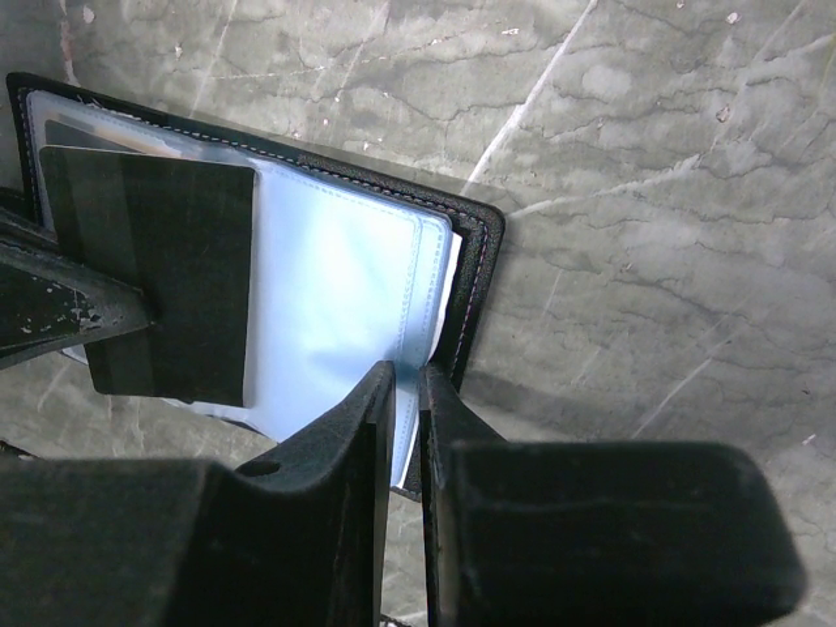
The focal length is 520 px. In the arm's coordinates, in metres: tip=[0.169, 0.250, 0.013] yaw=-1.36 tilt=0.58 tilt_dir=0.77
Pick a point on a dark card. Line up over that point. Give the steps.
Dark card: pixel (163, 225)
Going straight down, the gripper lands at: (423, 358)
Error right in the image ~ -0.074 m
Error up in the image ~ 0.038 m
Image right, in the arm's axes = (cos(yaw), sin(yaw)) = (cos(-1.36), sin(-1.36)) = (0.209, -0.978)
Image up, in the arm's axes = (-sin(yaw), cos(yaw)) = (0.978, 0.209)
Move = error right * image right + error up * image up = -0.074 * (0.209, -0.978) + 0.038 * (0.978, 0.209) = (0.022, 0.080) m
Goal = tip + move = (0.169, 0.250) + (0.022, 0.080) = (0.191, 0.330) m
Length of the move = sqrt(0.022**2 + 0.080**2) = 0.083 m
Lined up before moving (within 0.02 m)? 0.083 >= 0.02, so no
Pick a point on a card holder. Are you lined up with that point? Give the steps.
Card holder: pixel (480, 225)
Going straight down, the gripper lands at: (423, 358)
Error right in the image ~ 0.016 m
Error up in the image ~ 0.043 m
Image right, in the arm's axes = (cos(yaw), sin(yaw)) = (cos(-1.36), sin(-1.36)) = (0.209, -0.978)
Image up, in the arm's axes = (-sin(yaw), cos(yaw)) = (0.978, 0.209)
Move = error right * image right + error up * image up = 0.016 * (0.209, -0.978) + 0.043 * (0.978, 0.209) = (0.045, -0.007) m
Goal = tip + move = (0.169, 0.250) + (0.045, -0.007) = (0.214, 0.243) m
Length of the move = sqrt(0.045**2 + (-0.007)**2) = 0.046 m
Lined up (within 0.02 m)? 0.046 >= 0.02, so no
